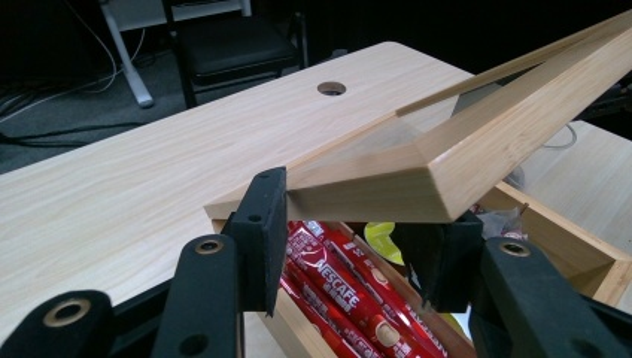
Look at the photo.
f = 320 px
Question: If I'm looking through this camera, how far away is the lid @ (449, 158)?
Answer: 0.067 meters

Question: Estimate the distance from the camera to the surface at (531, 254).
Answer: 0.068 meters

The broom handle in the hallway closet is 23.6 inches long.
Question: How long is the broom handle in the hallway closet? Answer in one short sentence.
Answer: The broom handle is 23.6 inches long.

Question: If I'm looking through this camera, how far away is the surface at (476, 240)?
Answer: 0.076 meters

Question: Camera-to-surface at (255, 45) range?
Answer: 1.162 meters

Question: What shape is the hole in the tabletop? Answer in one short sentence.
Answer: The hole in the tabletop is round.

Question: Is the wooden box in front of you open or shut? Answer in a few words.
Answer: It is open.

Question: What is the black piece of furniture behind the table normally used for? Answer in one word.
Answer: Sitting

